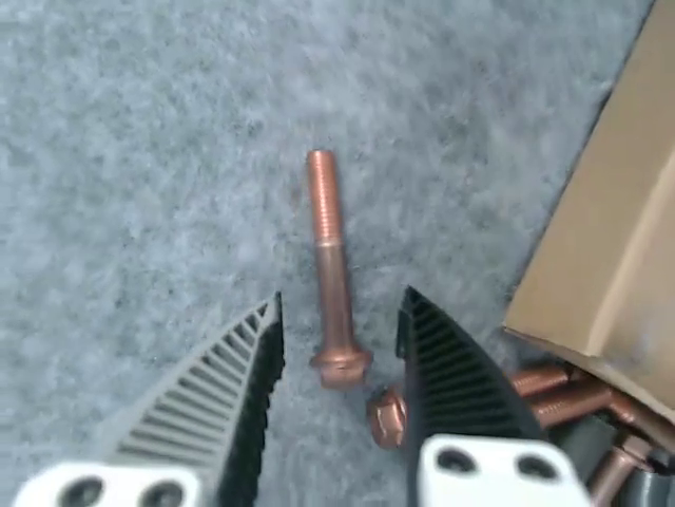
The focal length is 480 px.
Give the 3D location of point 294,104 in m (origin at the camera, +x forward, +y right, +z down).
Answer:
(0.153, -0.013, -0.049)

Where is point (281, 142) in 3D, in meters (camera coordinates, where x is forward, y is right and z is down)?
(0.152, -0.018, -0.037)

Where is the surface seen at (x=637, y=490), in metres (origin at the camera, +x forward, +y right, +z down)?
(0.164, 0.104, 0.081)

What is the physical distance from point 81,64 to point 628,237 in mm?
166

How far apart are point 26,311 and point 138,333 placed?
3.3 centimetres

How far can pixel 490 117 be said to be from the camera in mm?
164

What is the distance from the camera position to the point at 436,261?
16.1cm

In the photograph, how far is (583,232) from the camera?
0.149 m

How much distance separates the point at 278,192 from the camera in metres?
0.152

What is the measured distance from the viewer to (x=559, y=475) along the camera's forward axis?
0.073 meters

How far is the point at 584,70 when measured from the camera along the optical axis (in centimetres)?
17.0

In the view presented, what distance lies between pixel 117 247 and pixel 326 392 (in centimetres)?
8.0

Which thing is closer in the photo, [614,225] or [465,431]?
[465,431]

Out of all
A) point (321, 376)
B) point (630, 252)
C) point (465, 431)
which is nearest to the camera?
point (465, 431)

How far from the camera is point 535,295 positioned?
15.6 centimetres

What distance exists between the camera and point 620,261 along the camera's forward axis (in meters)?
0.130

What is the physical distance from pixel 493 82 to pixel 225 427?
0.461ft

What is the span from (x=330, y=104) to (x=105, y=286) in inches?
3.56

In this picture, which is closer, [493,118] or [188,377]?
[188,377]

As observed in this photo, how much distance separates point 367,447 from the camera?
159 mm

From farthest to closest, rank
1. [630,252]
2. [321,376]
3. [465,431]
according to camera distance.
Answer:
[321,376] > [630,252] > [465,431]

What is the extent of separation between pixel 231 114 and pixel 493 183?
9.0 centimetres

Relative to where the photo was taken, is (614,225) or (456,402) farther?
(614,225)
